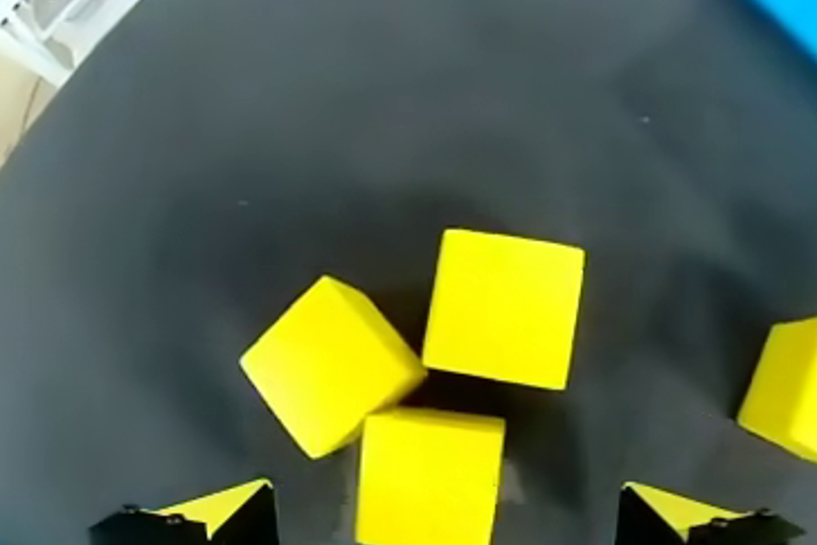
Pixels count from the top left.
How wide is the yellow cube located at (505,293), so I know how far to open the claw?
3.0 cm

